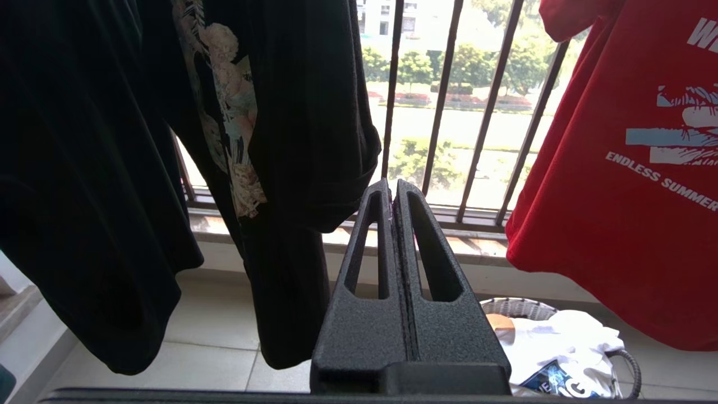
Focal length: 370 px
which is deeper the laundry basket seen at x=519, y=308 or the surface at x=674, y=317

The laundry basket seen at x=519, y=308

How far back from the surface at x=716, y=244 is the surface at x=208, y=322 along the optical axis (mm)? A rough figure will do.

~835 mm

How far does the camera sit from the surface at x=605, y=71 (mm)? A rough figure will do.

~471 mm

